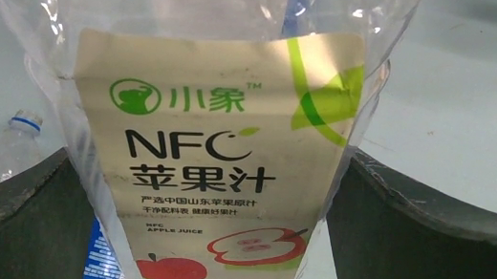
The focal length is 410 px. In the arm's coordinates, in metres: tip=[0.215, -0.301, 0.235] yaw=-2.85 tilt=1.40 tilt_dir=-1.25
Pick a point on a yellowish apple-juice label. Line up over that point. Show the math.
Yellowish apple-juice label: pixel (219, 115)
Where the gripper would land: (269, 243)
Gap right in the image ≈ 0.015 m, ignoring height (the point only appears left of the landing spot because of the viewpoint)
Gap up in the image ≈ -0.021 m, ignoring height (the point only appears above the landing spot because of the viewpoint)
Image right, in the arm's axes = (cos(yaw), sin(yaw)) = (cos(-2.85), sin(-2.85)) = (-0.958, -0.287)
Image up, in the arm's axes = (-sin(yaw), cos(yaw)) = (0.287, -0.958)
Move = gap right × image right + gap up × image up = 0.015 × (-0.958, -0.287) + (-0.021) × (0.287, -0.958) = (-0.020, 0.016) m
New position = tip + move = (0.215, -0.301) + (-0.020, 0.016) = (0.195, -0.285) m
Distance to move = √((-0.020)² + 0.016²) = 0.026 m
Already lined up (within 0.02 m)? 0.026 ≥ 0.02, so no
